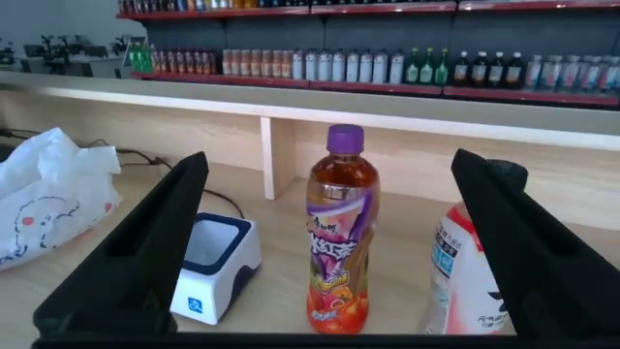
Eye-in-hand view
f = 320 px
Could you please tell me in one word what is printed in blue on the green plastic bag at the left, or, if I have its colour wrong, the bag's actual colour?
White
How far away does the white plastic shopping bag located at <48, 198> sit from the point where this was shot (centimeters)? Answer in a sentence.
The estimated depth of the white plastic shopping bag located at <48, 198> from the camera is 44.6 cm.
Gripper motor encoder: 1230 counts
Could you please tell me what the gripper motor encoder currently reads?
The gripper motor encoder reads 1230 counts.
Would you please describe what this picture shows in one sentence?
A robot gripper's two black fingers frame a bottled drink on a light wooden counter, with a white plastic bag, a white scanner-like device and another bottle nearby, and shelves of drinks behind.
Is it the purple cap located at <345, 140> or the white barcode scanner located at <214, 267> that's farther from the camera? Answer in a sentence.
Of the purple cap located at <345, 140> and the white barcode scanner located at <214, 267>, the more remote from the camera is the white barcode scanner.
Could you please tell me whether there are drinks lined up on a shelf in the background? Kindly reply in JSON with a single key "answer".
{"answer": "yes"}
